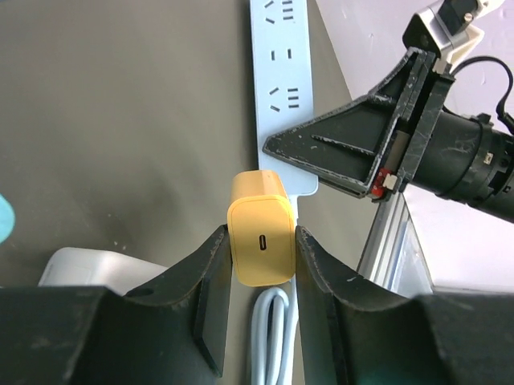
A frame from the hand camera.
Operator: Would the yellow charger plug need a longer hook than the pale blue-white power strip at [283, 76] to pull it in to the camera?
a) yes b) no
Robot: b
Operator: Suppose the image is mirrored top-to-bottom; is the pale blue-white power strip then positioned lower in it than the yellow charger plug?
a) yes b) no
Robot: a
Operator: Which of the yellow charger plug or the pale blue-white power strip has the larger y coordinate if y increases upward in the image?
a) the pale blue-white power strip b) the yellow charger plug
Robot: a
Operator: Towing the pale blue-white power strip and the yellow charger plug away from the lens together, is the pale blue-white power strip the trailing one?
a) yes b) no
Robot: b
